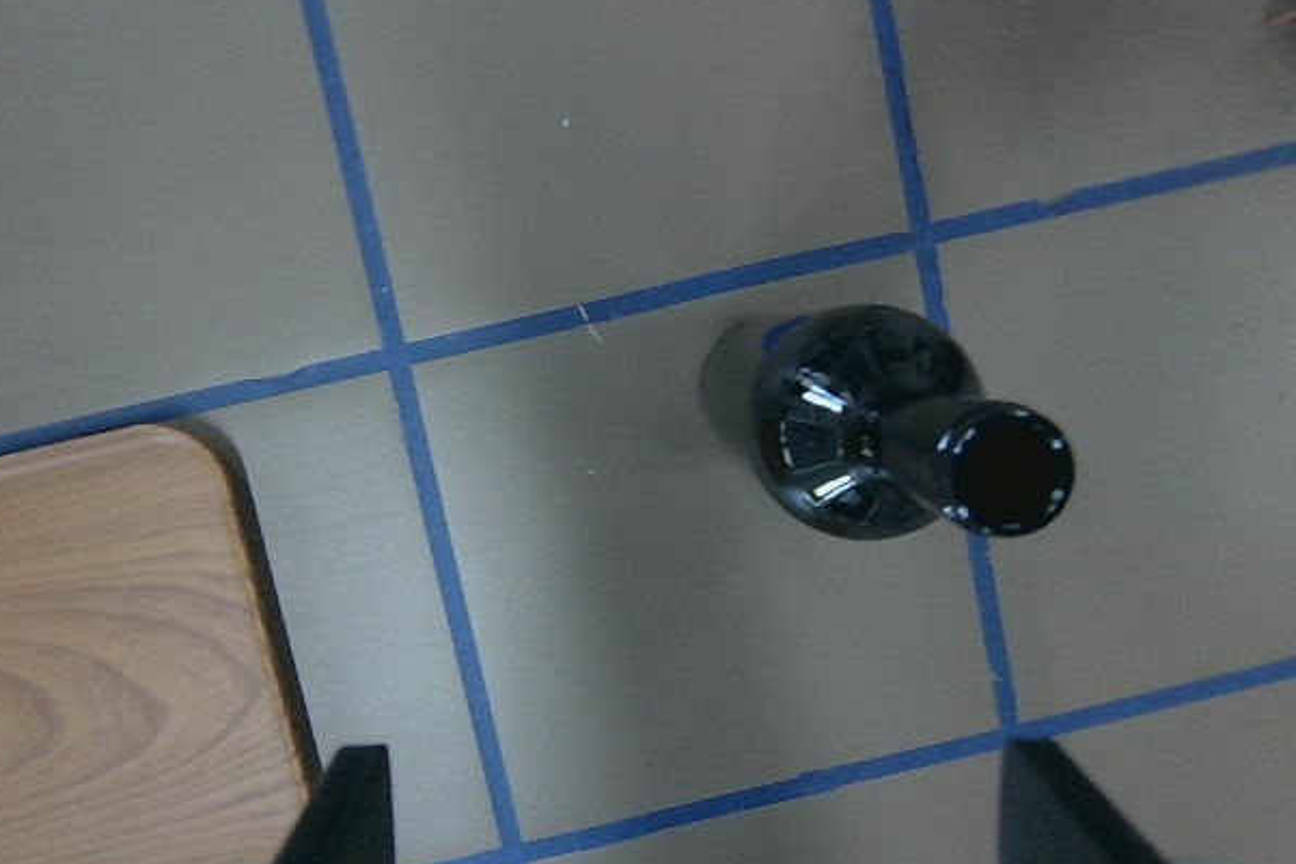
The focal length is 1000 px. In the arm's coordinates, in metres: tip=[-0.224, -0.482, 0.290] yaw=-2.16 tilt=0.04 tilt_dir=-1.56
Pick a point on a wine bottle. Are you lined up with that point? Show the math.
Wine bottle: pixel (898, 453)
Going straight down, the gripper lands at: (620, 480)
Gap right in the picture ≈ 0.060 m
Gap up in the picture ≈ 0.039 m
Picture right, in the arm's axes = (cos(yaw), sin(yaw)) = (cos(-2.16), sin(-2.16)) = (-0.556, -0.831)
Picture up, in the arm's axes = (-sin(yaw), cos(yaw)) = (0.831, -0.556)
Move = gap right * picture right + gap up * picture up = 0.060 * (-0.556, -0.831) + 0.039 * (0.831, -0.556) = (-0.001, -0.072) m
Target = tip + move = (-0.224, -0.482) + (-0.001, -0.072) = (-0.225, -0.554) m
Length of the move = sqrt((-0.001)^2 + (-0.072)^2) = 0.072 m
Lined up (within 0.02 m)? 0.072 >= 0.02, so no
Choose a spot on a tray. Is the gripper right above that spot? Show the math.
Tray: pixel (67, 666)
Going straight down, the gripper lands at: (620, 480)
Gap right in the picture ≈ -0.250 m
Gap up in the picture ≈ -0.082 m
Picture right, in the arm's axes = (cos(yaw), sin(yaw)) = (cos(-2.16), sin(-2.16)) = (-0.556, -0.831)
Picture up, in the arm's axes = (-sin(yaw), cos(yaw)) = (0.831, -0.556)
Move = gap right * picture right + gap up * picture up = -0.250 * (-0.556, -0.831) + (-0.082) * (0.831, -0.556) = (0.071, 0.253) m
Target = tip + move = (-0.224, -0.482) + (0.071, 0.253) = (-0.153, -0.229) m
Length of the move = sqrt(0.071^2 + 0.253^2) = 0.263 m
Lined up (within 0.02 m)? 0.263 >= 0.02, so no
